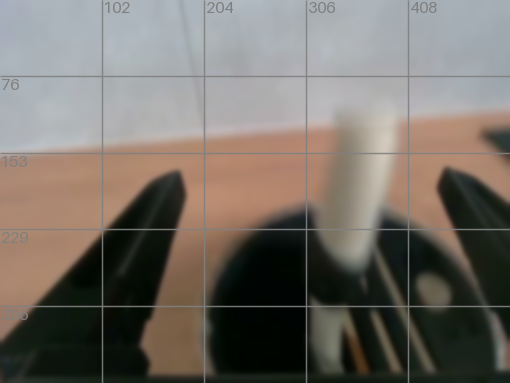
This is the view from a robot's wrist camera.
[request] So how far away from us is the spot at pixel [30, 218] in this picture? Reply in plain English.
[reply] Roughly 50.2 cm.
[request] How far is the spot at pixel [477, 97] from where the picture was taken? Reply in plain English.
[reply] 71.7 cm from the camera.
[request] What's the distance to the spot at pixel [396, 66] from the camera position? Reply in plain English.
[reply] About 64.9 cm.
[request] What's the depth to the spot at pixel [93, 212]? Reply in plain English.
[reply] Maybe 50.9 cm.
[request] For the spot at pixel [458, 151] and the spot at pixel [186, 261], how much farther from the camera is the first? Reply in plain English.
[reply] 20.2 cm farther.
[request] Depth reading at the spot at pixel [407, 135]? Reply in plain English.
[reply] Close to 68.8 cm.
